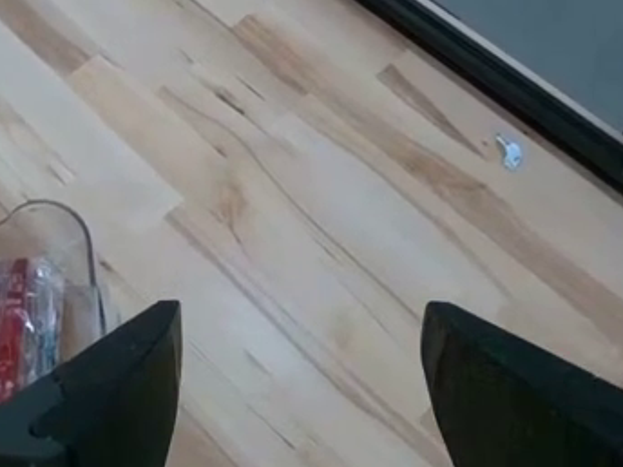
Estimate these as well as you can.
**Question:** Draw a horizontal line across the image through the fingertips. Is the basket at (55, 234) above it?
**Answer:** Yes.

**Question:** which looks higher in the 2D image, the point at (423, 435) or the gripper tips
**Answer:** The gripper tips.

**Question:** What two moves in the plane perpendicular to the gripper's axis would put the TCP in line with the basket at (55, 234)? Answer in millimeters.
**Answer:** Left 151 mm, down 95 mm.

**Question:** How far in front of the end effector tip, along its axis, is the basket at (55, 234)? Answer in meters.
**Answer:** Roughly 0.291 m.

